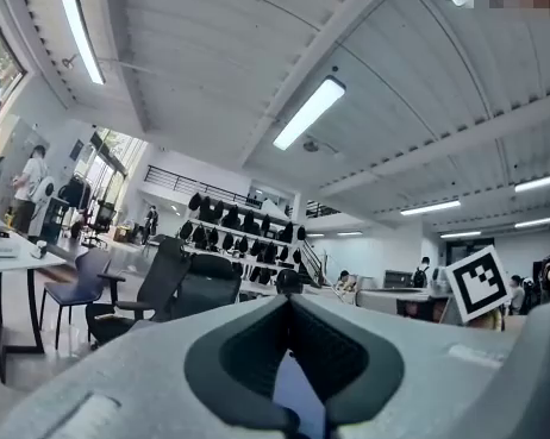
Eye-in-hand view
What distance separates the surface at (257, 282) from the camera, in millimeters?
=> around 3093 mm
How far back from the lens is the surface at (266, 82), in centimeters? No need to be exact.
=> around 165 cm
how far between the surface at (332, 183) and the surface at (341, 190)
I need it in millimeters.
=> around 293 mm
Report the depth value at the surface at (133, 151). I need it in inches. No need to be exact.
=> around 185 in
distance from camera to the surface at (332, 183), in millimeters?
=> around 3688 mm
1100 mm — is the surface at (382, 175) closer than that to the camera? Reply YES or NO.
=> NO
